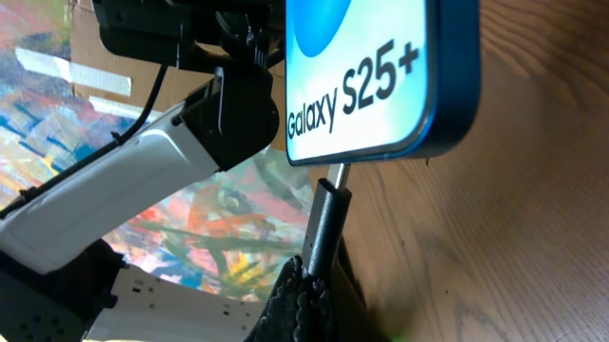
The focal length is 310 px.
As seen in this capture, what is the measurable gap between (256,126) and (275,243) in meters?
1.006

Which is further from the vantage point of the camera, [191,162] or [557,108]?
[557,108]

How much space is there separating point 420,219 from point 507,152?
5.51 inches

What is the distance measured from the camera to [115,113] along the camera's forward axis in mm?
789

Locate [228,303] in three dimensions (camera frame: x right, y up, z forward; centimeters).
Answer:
(-8.8, -16.3, 37.3)

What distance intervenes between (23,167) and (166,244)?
0.475 metres

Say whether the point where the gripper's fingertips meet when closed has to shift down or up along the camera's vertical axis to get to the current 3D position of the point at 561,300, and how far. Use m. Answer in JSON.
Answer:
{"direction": "down", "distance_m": 0.073}

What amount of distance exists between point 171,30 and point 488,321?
0.374 m

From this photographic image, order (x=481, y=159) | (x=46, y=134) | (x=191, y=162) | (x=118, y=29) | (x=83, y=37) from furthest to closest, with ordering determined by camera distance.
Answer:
1. (x=46, y=134)
2. (x=83, y=37)
3. (x=481, y=159)
4. (x=191, y=162)
5. (x=118, y=29)

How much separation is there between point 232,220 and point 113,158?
881mm

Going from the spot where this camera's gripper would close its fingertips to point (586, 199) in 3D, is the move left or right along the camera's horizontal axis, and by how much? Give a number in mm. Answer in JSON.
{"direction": "right", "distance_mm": 233}

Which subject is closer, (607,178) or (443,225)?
(607,178)

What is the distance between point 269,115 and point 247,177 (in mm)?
756

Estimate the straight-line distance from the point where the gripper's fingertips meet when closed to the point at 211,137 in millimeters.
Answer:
160

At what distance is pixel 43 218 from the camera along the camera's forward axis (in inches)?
9.07

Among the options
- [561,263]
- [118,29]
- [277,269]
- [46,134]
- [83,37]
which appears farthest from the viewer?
[277,269]

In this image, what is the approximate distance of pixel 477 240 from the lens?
33.2 centimetres

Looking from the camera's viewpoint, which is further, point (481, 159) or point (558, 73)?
point (481, 159)

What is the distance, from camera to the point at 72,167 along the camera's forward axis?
23.9 centimetres

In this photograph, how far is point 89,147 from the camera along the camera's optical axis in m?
0.842

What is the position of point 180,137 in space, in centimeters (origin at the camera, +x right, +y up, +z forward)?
(-8.8, 2.3, 22.3)

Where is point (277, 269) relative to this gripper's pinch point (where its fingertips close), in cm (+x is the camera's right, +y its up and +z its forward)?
(-10.2, -38.2, 119.1)

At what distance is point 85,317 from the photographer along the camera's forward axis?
27.5cm

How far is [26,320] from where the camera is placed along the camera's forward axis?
0.248 metres

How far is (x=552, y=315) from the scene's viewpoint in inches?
9.96

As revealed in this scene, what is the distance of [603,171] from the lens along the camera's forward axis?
245mm

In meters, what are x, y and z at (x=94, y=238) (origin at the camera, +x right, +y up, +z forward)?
(-0.171, -0.057, 0.252)
